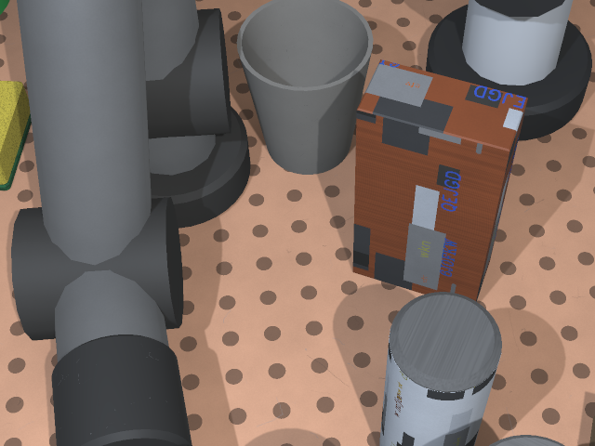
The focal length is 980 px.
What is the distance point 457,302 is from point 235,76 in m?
0.335

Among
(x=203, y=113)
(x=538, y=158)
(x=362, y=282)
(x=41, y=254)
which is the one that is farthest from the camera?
(x=538, y=158)

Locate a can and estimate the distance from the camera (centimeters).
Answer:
(439, 372), 44.4 centimeters

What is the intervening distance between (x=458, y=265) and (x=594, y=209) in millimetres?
134

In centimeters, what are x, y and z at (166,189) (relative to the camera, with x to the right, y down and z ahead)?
(-8.4, -2.2, 63.5)

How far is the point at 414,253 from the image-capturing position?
1.936ft

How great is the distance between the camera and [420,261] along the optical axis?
595 millimetres

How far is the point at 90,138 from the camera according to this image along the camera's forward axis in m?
0.493

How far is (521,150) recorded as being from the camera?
689 mm

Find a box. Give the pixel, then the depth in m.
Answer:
(430, 178), 0.528 m

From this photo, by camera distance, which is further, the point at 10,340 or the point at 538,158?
the point at 538,158

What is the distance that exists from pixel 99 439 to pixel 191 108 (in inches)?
8.17

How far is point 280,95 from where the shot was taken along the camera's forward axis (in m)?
0.603

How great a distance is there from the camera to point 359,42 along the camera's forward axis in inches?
25.17

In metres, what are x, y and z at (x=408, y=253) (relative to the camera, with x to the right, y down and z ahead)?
(0.067, 0.018, 0.592)

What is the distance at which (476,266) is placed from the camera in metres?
0.576

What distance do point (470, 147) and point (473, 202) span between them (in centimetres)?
4.4

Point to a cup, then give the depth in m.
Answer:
[306, 59], 0.680 m

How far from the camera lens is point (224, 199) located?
2.139ft
